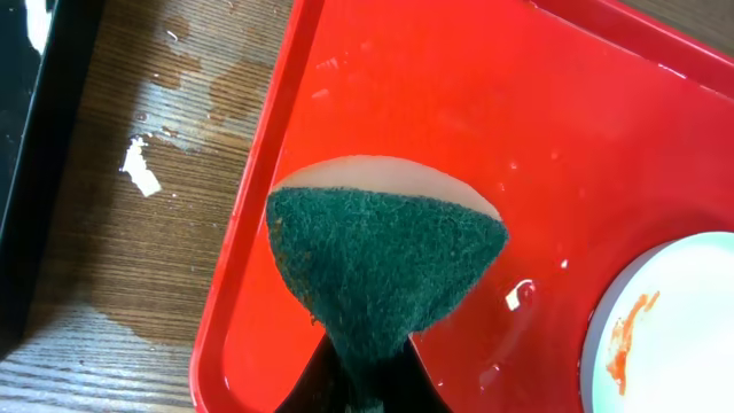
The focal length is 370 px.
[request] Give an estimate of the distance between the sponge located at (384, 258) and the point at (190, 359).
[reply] 6.0 inches
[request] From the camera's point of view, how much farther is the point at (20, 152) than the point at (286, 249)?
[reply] 2.5 inches
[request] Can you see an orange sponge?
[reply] nope
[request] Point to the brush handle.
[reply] I don't see any brush handle in this image.
